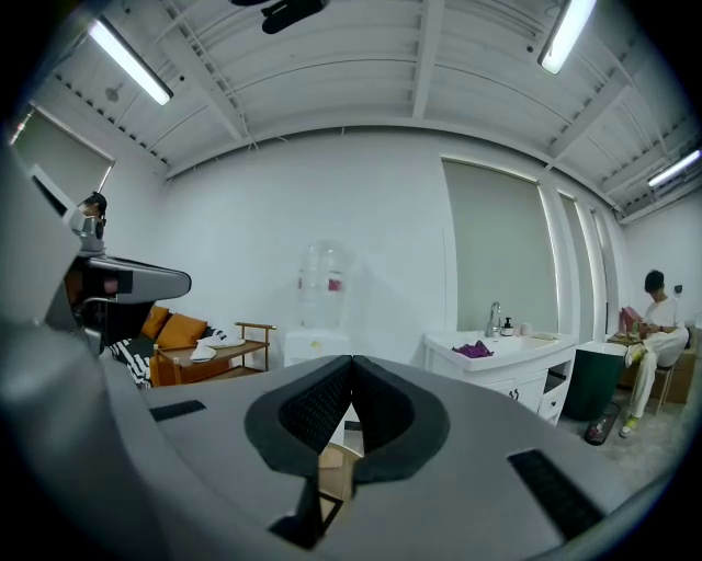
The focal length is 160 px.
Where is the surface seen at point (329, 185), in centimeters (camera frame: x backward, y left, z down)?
(-131.7, 19.8, -76.5)

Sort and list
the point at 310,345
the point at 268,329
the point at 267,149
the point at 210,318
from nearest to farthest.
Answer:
the point at 310,345 < the point at 268,329 < the point at 210,318 < the point at 267,149

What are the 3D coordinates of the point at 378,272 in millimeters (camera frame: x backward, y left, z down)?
(-1154, -185, -16)

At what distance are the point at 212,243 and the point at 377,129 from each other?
6.785 feet

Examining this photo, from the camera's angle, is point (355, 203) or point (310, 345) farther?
point (355, 203)

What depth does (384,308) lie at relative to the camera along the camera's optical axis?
3.634 feet

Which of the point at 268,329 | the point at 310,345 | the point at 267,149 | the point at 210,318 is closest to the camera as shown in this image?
the point at 310,345

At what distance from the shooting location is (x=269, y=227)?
131.3 centimetres

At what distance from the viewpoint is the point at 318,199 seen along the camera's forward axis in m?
1.30

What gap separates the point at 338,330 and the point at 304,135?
79.11 inches

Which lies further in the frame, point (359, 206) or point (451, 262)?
point (359, 206)

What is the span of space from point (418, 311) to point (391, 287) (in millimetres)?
254

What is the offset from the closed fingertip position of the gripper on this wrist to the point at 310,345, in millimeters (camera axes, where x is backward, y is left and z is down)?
(-610, 185, 275)

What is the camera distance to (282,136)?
4.834 ft

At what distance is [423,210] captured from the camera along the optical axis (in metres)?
1.20

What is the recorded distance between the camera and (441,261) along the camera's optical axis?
3.686 feet

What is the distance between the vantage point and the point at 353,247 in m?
1.20

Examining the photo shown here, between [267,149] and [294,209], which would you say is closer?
[294,209]

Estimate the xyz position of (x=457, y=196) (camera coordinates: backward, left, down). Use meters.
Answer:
(-1.295, -0.969, -0.719)

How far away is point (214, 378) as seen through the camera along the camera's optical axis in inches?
29.91

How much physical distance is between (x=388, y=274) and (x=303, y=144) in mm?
1623

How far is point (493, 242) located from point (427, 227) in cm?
68.3

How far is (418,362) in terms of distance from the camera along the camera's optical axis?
102.0 centimetres

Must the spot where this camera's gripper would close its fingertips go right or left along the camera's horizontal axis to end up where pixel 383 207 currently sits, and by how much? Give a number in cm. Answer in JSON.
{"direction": "right", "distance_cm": 24.6}

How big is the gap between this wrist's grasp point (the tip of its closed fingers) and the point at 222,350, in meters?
1.06

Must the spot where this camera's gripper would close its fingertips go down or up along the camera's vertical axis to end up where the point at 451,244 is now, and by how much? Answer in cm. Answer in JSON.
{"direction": "up", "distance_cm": 27.8}

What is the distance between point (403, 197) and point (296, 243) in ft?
3.04
